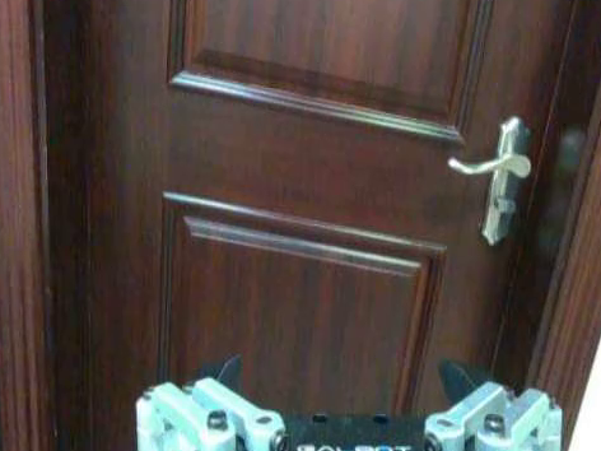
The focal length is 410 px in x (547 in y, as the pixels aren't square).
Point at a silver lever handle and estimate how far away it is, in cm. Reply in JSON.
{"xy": [516, 164], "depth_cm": 59.2}
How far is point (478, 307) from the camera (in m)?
0.689
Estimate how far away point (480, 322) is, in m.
0.695
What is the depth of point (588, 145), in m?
0.527
